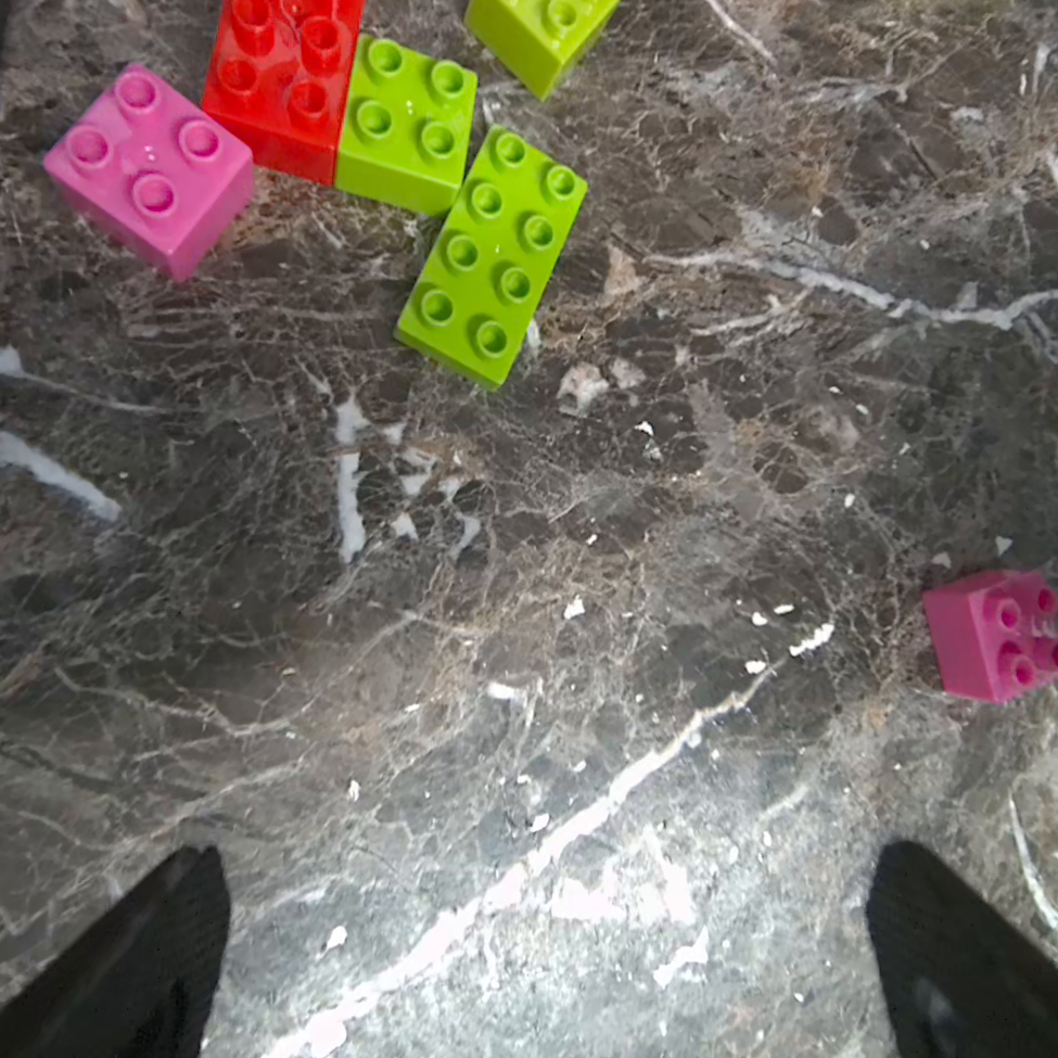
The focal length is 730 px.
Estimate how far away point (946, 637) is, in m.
0.234
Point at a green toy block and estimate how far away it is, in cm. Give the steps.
Pixel: (477, 294)
Edge pixels: (446, 363), (544, 154)
Apparent size = sqrt((544 - 446)**2 + (363 - 154)**2) = 231 px
True size ~ 6.4 cm
Distance from the camera = focal length * true size / apparent size = 730 * 6.4 / 231 = 20.2 cm
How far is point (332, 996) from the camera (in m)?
0.173
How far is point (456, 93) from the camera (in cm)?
18.6
